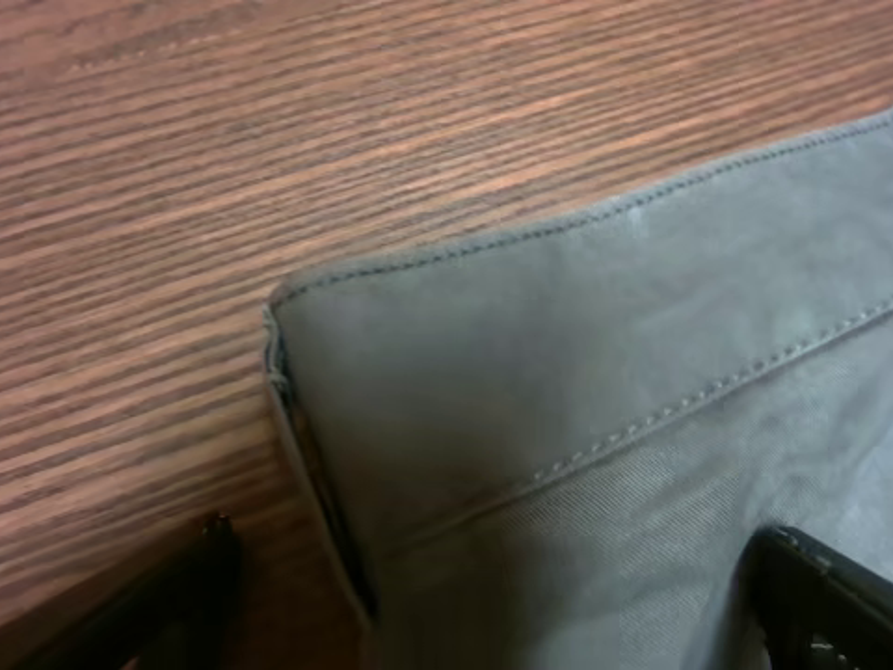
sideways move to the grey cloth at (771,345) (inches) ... right: 1.9
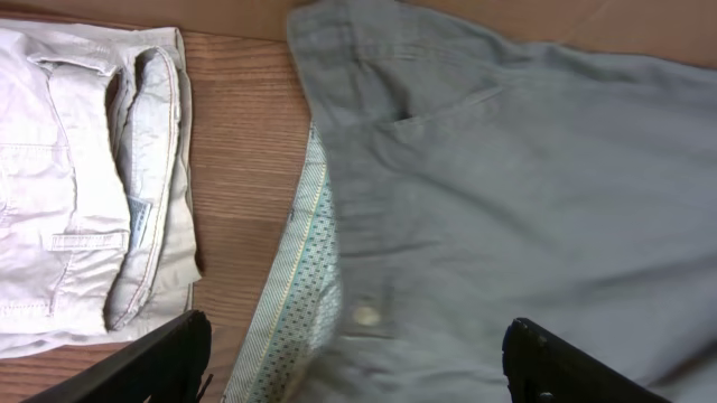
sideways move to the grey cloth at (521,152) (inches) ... right: 5.9
